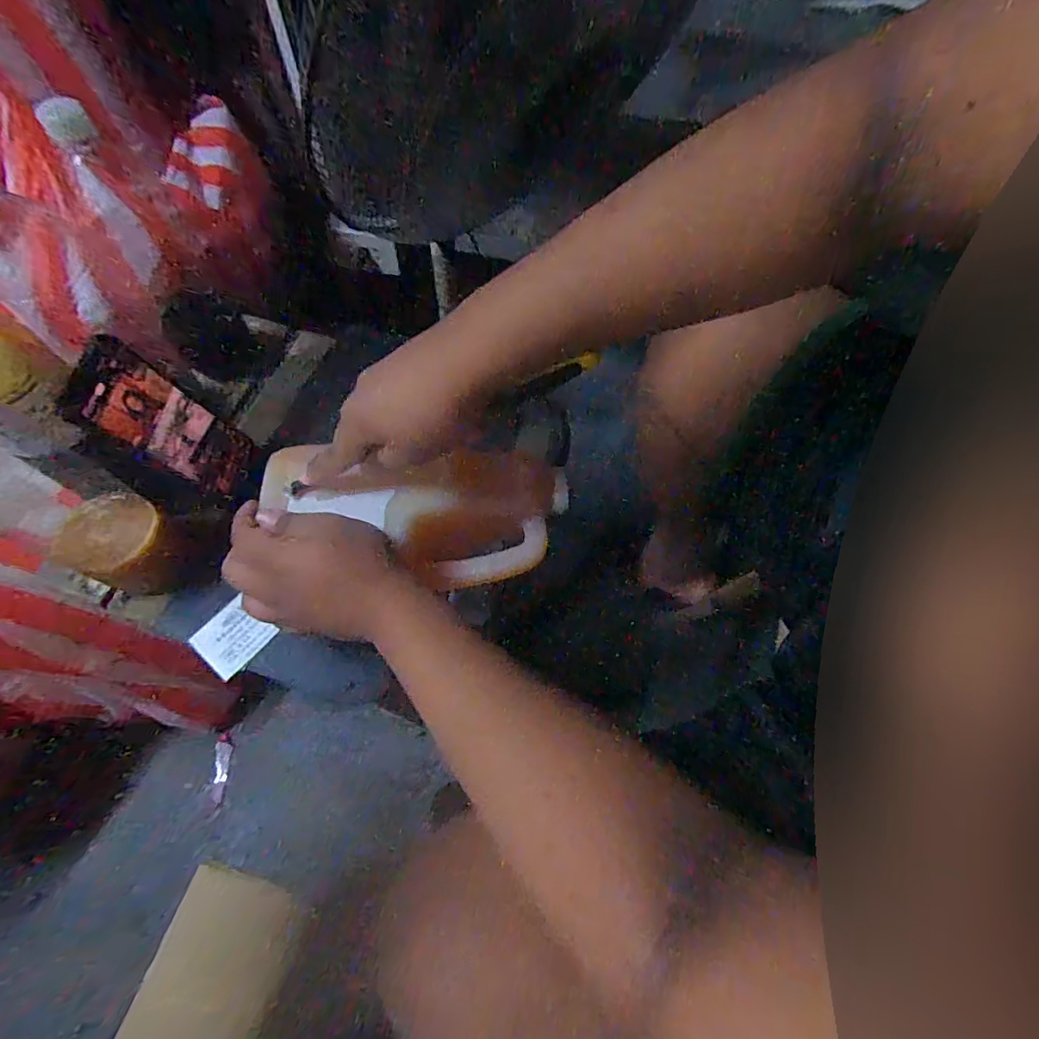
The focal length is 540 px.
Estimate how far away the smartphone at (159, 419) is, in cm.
47.4
